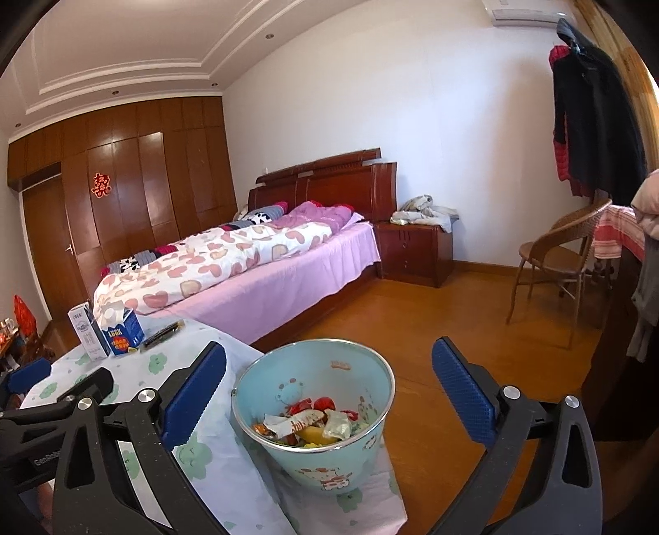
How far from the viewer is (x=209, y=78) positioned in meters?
2.662

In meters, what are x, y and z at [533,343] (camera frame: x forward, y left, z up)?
(0.952, -1.081, -0.381)

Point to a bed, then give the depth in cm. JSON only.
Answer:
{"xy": [255, 267], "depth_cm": 135.7}

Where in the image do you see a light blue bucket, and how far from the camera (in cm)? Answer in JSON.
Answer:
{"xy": [318, 448], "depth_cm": 21.6}

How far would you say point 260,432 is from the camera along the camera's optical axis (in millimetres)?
283

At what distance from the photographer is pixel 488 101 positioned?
131.0 cm

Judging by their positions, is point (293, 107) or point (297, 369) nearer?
point (297, 369)

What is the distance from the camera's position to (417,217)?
1767 millimetres

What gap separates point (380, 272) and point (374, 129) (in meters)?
1.287

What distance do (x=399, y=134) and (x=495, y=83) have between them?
3.250 ft

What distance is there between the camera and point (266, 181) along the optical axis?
9.922ft

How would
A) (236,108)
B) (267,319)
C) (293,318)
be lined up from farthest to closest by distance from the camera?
(236,108) → (293,318) → (267,319)

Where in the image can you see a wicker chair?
[565,255]

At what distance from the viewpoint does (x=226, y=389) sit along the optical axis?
304mm

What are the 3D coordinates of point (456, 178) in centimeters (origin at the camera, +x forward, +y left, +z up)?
(173.6, -103.0, 72.7)

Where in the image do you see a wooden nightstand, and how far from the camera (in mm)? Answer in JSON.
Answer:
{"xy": [415, 250], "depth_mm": 1793}

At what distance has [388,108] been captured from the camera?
1.858 metres

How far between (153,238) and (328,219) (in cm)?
262.4

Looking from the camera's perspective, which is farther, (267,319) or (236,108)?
(236,108)

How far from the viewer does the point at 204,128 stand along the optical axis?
3.195m

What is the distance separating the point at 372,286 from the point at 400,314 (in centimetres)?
46.9
